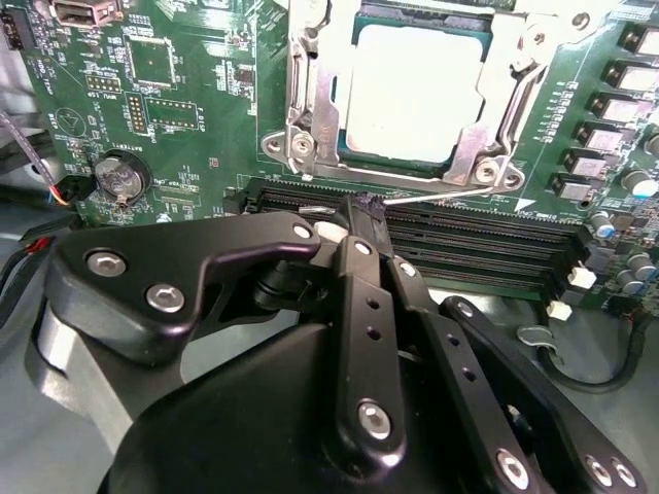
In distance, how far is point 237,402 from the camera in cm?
6.4

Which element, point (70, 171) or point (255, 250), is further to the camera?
point (70, 171)

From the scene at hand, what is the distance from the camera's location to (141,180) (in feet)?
0.569

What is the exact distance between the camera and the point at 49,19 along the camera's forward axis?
0.461 feet

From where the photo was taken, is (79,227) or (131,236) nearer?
(131,236)

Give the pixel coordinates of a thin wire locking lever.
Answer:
(441, 197)

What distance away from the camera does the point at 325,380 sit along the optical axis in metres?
0.074

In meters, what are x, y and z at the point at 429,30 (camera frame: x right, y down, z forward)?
(0.031, -0.065, 0.122)

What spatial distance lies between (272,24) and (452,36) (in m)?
0.058

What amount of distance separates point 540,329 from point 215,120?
168 mm

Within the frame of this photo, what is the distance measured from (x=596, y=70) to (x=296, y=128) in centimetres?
10.2

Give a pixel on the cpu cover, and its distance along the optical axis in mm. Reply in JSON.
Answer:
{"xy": [309, 102], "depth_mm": 142}

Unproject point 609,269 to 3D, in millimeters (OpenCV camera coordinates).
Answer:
(126, 11, 180)

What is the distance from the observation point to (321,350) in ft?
0.272

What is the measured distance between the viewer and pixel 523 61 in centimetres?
12.7

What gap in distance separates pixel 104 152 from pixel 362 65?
0.116 metres

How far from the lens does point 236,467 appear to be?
5.5 centimetres

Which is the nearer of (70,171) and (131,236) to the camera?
(131,236)

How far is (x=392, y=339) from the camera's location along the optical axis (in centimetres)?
8.5
